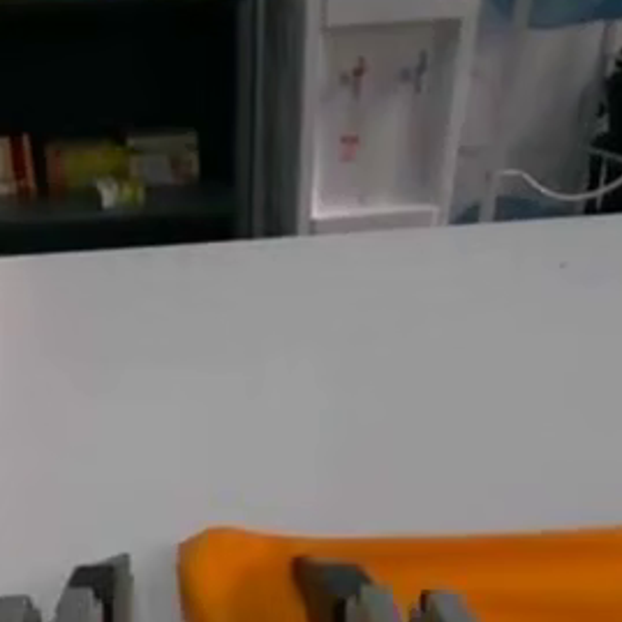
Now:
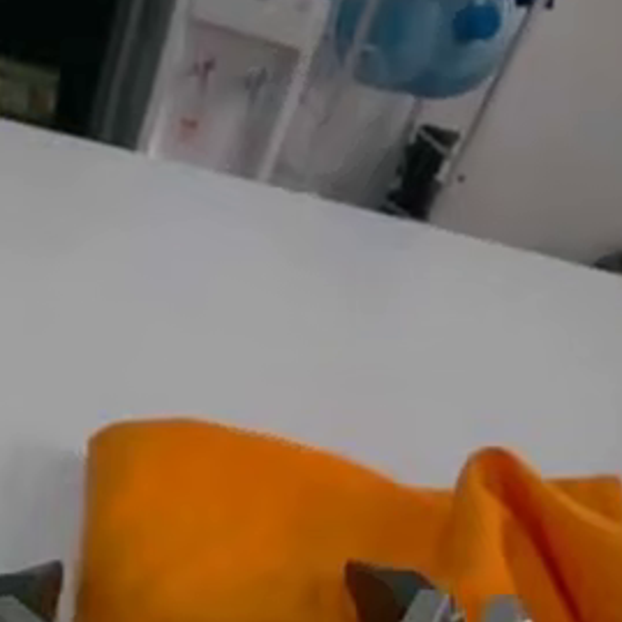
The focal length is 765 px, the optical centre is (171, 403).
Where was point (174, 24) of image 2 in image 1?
[309, 38]
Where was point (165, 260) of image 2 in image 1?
[479, 411]
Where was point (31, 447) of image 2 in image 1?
out of view
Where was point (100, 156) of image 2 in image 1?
[314, 257]
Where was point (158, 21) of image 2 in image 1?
[289, 44]
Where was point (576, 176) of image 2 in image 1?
out of view
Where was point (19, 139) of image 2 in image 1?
[207, 270]
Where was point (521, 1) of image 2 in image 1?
out of view
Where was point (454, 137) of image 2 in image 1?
out of view
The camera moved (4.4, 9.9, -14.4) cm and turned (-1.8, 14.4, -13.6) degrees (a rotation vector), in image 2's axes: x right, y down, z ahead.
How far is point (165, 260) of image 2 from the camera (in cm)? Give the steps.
Match in image 1: (479, 411)
Lens distortion: small
Corrected for the turn = (479, 411) rotated by (1.8, -14.4, 13.6) degrees = (267, 433)
Shift in y = 433 - 260 = 173 px
Pixels from centre = 433 - 403 = 30 px
Depth = (focal length * move down - pixels from centre * move ahead) / shift = (765 * 9.9 - 30 * (-14.4)) / 173 = (7573.5 - (-432)) / 173 = 8005.5 / 173 = 46.3 cm
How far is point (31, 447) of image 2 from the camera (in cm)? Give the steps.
Match in image 1: out of view, so can't triangulate
Depth ≈ 29.5 cm
